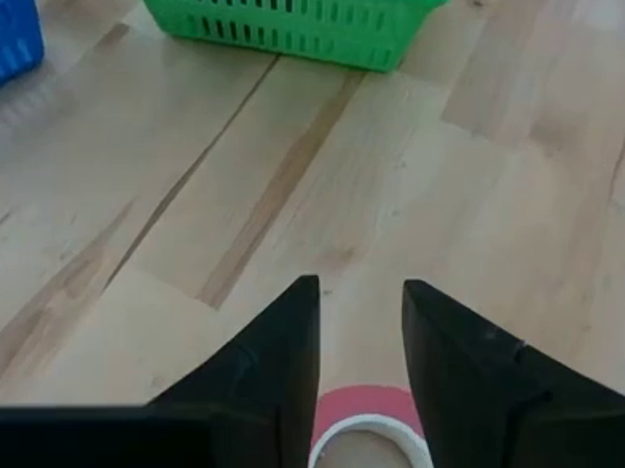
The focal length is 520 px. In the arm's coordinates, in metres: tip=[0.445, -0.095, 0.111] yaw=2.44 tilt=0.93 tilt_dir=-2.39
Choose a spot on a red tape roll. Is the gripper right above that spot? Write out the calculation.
Red tape roll: at (359, 403)
Going straight down, the gripper lands at: (305, 402)
Error right in the picture: about 0.016 m
Error up in the picture: about -0.005 m
Picture right, in the arm's axes = (cos(yaw), sin(yaw)) = (cos(2.44), sin(2.44)) = (-0.764, 0.645)
Picture up, in the arm's axes = (-sin(yaw), cos(yaw)) = (-0.645, -0.764)
Move = error right * picture right + error up * picture up = 0.016 * (-0.764, 0.645) + (-0.005) * (-0.645, -0.764) = (-0.009, 0.014) m
Target = tip + move = (0.445, -0.095) + (-0.009, 0.014) = (0.436, -0.081) m
Distance to move = sqrt((-0.009)^2 + 0.014^2) = 0.017 m
Lined up (within 0.02 m)? 0.017 < 0.02, so yes
